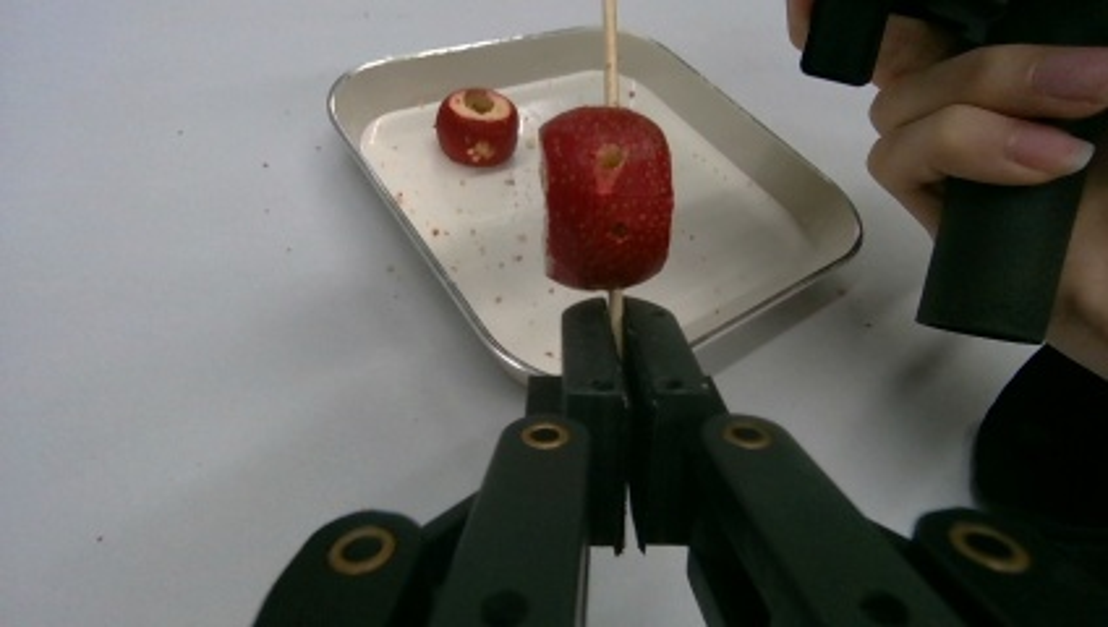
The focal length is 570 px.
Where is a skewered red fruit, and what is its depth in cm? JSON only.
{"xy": [604, 171], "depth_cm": 8.0}
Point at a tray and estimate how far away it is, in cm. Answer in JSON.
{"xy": [766, 228], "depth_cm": 21.3}
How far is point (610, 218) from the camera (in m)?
0.081
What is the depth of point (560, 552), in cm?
5.2
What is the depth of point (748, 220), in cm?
21.3
